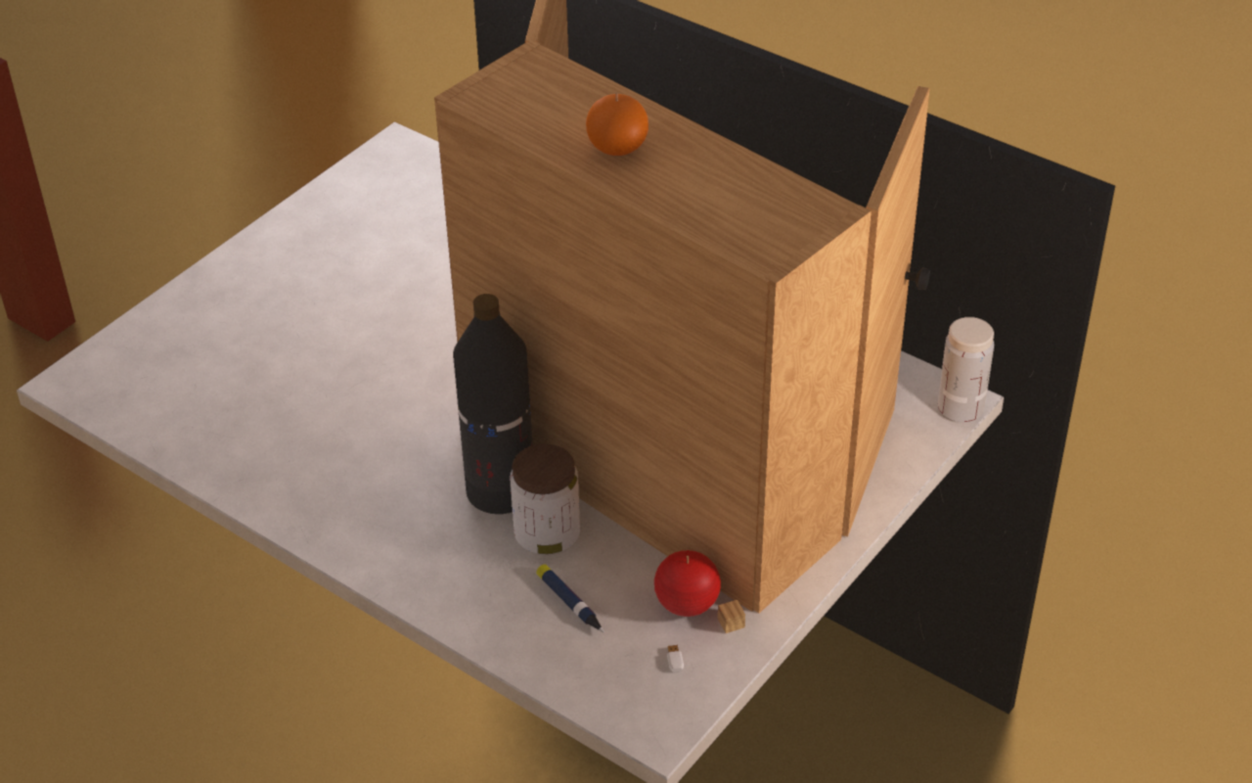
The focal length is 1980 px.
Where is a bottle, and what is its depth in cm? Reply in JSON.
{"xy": [491, 404], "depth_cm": 235.5}
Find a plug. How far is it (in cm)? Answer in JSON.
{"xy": [675, 659], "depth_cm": 229.6}
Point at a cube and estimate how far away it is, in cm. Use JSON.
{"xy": [731, 617], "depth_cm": 232.2}
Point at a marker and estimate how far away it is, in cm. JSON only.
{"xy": [568, 596], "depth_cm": 236.1}
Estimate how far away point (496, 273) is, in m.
2.359
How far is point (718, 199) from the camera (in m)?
2.116
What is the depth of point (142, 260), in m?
4.284
